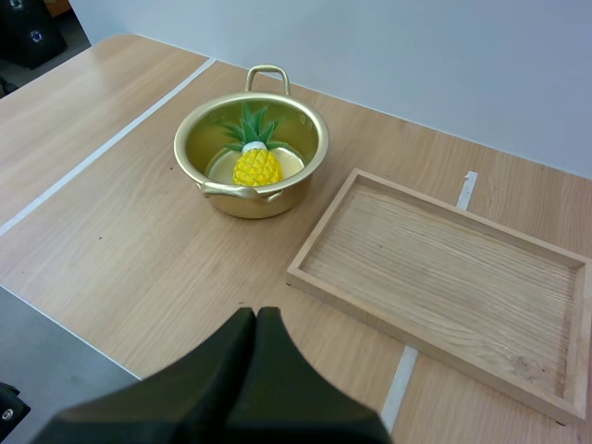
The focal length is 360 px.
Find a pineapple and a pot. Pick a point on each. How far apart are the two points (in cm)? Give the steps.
Pineapple: at (257, 168), depth ≈ 38.9 cm
Pot: at (202, 156), depth ≈ 42.1 cm
Gap in the image plane ≈ 7.2 cm
Depth gap = 42.1 - 38.9 = 3.2 cm
Total distance = √(gap in the image plane² + depth gap²) = √(7.2² + 3.2²) = 7.9 cm
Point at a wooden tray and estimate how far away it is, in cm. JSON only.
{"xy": [484, 296], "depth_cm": 34.3}
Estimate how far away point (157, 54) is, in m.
0.616
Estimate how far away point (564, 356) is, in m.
0.310
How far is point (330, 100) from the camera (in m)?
0.540
